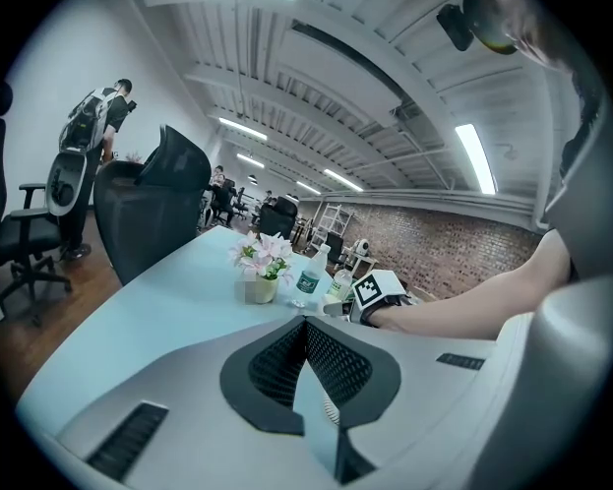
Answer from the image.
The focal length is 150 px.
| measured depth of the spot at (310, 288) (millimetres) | 474 |
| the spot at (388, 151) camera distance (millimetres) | 2427 |
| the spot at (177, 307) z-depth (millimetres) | 256 |
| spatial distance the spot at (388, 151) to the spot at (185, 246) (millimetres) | 3413 |
